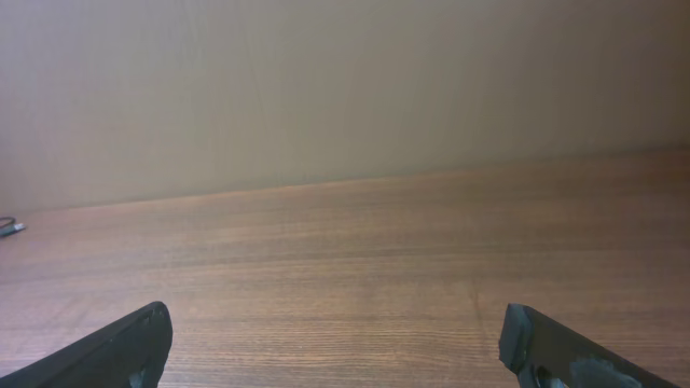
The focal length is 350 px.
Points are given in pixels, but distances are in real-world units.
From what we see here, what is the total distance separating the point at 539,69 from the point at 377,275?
0.406 meters

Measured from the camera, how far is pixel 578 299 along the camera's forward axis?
315 mm

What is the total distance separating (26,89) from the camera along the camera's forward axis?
63.2cm

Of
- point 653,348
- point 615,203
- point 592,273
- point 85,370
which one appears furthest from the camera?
point 615,203

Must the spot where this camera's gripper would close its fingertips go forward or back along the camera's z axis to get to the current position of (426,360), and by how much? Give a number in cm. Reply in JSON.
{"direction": "forward", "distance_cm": 19.1}

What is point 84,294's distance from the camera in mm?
445

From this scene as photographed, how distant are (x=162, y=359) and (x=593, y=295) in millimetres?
361

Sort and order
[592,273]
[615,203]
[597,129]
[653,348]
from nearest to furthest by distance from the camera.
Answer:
[653,348]
[592,273]
[615,203]
[597,129]

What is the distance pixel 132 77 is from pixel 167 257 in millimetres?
333

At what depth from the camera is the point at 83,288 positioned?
1.503 feet

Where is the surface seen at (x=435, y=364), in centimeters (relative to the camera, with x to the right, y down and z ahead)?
(7.6, 13.9, 28.1)

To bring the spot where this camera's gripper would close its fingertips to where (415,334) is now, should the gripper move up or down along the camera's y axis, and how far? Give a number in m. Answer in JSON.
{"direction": "down", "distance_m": 0.091}

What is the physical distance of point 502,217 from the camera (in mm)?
450

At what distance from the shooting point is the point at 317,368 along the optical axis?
0.970 feet

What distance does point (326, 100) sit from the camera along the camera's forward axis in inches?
22.97

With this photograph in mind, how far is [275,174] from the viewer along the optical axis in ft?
2.155

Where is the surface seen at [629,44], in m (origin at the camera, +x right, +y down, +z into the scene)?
(0.415, -0.215, 0.499)

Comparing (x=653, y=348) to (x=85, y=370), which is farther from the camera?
(x=653, y=348)

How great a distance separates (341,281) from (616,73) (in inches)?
20.21

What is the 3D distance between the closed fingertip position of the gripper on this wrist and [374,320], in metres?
0.255

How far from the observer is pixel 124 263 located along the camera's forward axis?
49.8 cm

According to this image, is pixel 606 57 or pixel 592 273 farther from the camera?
pixel 606 57

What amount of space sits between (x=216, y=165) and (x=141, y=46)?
0.230m

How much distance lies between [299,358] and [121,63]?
576 mm

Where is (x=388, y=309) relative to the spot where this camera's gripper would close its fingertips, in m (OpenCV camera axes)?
(0.046, 0.079, 0.246)

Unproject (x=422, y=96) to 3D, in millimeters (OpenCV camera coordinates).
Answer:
(130, -157, 564)

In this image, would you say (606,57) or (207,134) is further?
(207,134)
